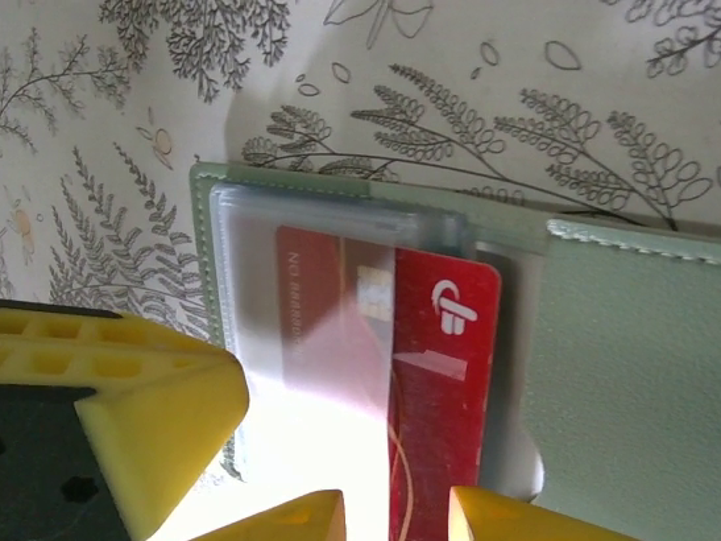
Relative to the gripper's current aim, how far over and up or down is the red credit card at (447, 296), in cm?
Right: 1.0cm / up: 3.4cm.
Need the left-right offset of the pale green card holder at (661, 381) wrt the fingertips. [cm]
Right: 4.7cm.
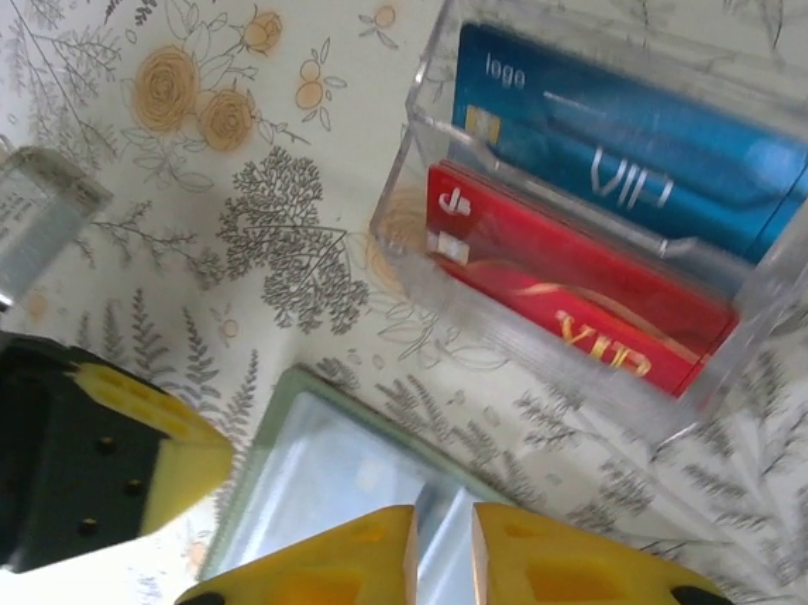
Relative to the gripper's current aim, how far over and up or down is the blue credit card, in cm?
Right: 5.2cm / up: 5.2cm.
